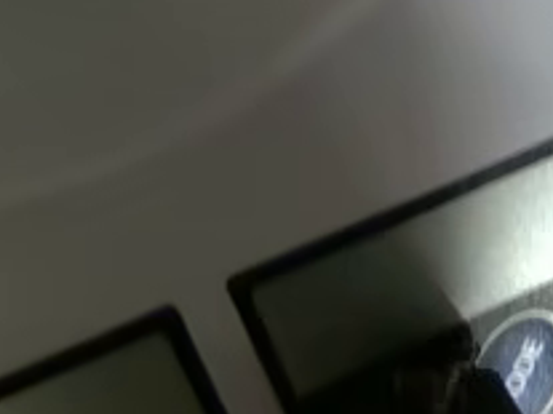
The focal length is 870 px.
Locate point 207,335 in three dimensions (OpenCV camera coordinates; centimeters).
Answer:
(-0.7, 1.3, 9.5)

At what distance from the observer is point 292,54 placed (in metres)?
0.089

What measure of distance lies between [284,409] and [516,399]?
0.086 ft

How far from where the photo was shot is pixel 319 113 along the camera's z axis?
90mm

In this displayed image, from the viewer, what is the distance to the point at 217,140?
9.1 cm

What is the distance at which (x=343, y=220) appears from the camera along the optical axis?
0.093m

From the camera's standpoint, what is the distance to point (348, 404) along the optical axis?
9.8 centimetres

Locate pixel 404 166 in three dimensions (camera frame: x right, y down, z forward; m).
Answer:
(0.014, -0.004, 0.092)

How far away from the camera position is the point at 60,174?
0.091 metres

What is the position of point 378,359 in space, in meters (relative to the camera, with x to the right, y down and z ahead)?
(0.011, 0.017, 0.096)

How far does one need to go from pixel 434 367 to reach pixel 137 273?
0.109 feet

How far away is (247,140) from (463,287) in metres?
0.029

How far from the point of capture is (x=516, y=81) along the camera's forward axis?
3.54 inches

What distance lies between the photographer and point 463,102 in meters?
0.090

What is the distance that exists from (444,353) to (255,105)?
0.113 ft

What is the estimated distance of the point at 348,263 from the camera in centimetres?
9.4

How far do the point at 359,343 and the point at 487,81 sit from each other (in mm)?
31
